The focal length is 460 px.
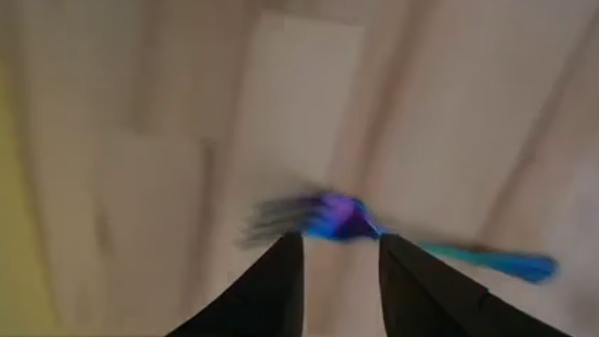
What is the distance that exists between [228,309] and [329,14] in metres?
0.121

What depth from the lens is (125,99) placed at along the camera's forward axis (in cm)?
16.2

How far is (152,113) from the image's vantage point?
16.7 centimetres

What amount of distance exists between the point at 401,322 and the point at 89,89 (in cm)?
12.7

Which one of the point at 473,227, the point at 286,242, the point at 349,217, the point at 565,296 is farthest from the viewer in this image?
the point at 565,296

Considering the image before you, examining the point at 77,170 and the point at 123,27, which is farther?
the point at 77,170

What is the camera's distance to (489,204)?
230 mm

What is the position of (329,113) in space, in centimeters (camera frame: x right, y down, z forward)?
(1.2, -2.1, 18.2)

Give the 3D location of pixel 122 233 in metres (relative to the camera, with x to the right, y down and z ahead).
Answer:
(-0.073, 0.027, 0.193)

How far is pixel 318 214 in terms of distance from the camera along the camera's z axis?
0.684 ft

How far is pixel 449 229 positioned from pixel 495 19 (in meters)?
0.106

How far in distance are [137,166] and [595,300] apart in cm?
30.6

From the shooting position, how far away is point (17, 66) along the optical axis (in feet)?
0.488

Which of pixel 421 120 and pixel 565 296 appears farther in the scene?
pixel 565 296

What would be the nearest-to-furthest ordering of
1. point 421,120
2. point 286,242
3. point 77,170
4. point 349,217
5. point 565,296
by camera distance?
point 286,242 → point 77,170 → point 421,120 → point 349,217 → point 565,296

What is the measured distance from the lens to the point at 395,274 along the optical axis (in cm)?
9.2

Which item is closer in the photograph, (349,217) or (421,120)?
(421,120)

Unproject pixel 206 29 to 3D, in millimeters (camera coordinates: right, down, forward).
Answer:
(-31, -46, 155)

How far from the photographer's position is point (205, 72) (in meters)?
0.163

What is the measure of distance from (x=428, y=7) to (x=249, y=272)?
0.417 ft

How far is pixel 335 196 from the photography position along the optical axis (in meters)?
0.206

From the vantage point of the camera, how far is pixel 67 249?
0.191 metres

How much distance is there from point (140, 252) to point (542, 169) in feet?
0.635
